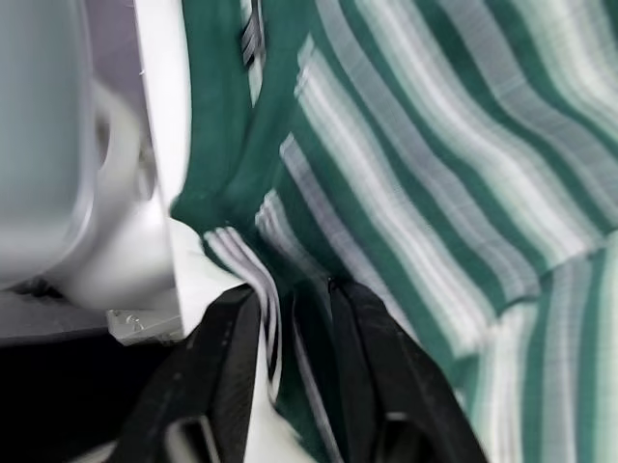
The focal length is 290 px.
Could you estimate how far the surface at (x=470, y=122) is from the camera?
3.6 in.

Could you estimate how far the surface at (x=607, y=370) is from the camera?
3.3 in.

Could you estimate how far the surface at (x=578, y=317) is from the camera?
3.5 in.

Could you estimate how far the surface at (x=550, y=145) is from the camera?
3.6 in.

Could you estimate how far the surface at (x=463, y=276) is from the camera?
3.7 in.

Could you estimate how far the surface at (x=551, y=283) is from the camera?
3.6 in.

